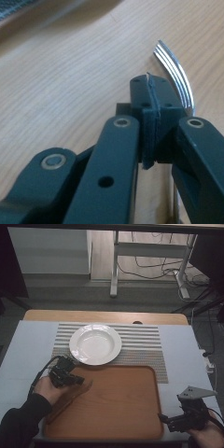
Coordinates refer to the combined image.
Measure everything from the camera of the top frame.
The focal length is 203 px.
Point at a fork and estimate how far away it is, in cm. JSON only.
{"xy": [175, 78], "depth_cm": 13.0}
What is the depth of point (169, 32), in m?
0.138
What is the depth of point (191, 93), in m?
0.132
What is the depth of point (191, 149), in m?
0.069
